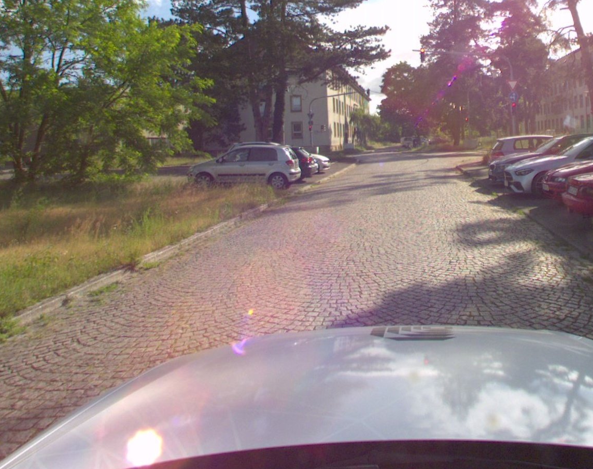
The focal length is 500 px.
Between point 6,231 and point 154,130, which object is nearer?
point 6,231

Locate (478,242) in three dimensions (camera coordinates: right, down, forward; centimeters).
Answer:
(265, 16, 709)

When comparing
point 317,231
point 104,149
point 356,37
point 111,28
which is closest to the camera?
point 317,231

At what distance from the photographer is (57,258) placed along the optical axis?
732 cm

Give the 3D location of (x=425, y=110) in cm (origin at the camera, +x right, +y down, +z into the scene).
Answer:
(1504, -1389, 5559)

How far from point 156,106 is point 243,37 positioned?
22406 millimetres

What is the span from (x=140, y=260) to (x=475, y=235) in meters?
4.78

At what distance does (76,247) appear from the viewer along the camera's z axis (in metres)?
9.01

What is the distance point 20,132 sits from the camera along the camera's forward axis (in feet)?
59.5

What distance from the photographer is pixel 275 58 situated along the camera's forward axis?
34220mm

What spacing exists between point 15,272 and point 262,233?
12.0ft

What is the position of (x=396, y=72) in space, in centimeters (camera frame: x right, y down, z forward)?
(1473, -2330, 7084)

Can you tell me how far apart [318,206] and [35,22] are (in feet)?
32.6

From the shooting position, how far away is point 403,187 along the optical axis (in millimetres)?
15471

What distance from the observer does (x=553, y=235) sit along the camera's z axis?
7.39 meters

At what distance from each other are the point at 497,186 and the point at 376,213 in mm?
6215

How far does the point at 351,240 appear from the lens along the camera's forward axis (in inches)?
304

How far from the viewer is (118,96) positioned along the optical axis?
1677 cm

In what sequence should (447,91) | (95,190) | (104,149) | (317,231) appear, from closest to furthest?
(317,231)
(95,190)
(104,149)
(447,91)

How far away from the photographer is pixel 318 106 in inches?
2559

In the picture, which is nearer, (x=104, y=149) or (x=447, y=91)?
(x=104, y=149)

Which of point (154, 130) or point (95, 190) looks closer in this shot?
point (95, 190)

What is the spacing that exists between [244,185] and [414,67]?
6353 cm
